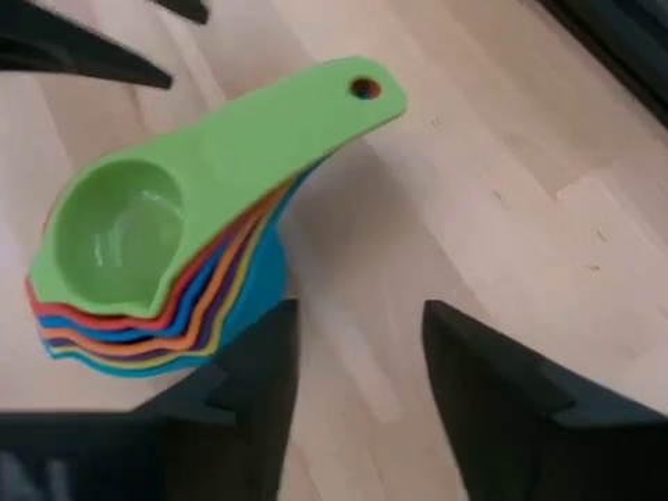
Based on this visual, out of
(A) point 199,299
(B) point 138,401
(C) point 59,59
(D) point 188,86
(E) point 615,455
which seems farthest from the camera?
(D) point 188,86

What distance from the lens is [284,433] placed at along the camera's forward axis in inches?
3.38

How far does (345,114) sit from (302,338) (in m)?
0.10

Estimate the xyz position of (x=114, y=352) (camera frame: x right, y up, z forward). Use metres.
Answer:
(-0.069, -0.032, 0.139)

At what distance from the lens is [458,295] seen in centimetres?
18.0

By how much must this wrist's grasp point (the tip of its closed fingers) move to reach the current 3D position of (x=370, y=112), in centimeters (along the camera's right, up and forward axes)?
(0.4, 6.2, 3.3)

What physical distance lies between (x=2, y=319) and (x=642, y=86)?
31.8 cm

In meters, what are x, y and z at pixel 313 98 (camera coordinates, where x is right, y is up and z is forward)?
(-0.007, 0.050, 0.145)

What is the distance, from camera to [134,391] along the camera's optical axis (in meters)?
0.20

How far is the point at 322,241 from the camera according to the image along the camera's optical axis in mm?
200

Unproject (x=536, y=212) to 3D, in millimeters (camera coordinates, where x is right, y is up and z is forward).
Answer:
(81, 15, 181)

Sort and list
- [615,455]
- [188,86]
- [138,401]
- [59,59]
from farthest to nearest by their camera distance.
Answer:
[188,86]
[138,401]
[59,59]
[615,455]

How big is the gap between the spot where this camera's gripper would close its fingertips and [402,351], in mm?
77

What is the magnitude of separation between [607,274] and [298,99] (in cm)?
13.1

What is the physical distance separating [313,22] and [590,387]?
0.22m

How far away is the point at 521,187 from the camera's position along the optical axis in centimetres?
18.5

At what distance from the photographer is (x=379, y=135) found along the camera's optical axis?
206 millimetres

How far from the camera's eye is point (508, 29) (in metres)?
0.20

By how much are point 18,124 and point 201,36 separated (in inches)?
4.87

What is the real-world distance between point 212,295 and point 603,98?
0.573 ft

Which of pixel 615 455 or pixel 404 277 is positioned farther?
pixel 404 277

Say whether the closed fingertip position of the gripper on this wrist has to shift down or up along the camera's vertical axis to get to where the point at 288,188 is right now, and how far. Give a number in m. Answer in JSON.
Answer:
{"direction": "up", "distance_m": 0.039}

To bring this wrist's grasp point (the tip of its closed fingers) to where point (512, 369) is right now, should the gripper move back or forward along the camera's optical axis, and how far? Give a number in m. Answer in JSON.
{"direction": "back", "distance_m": 0.037}

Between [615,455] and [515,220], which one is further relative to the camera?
[515,220]

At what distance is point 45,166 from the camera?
248 millimetres

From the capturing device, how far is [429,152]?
0.20 m

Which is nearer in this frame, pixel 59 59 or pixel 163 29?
pixel 59 59
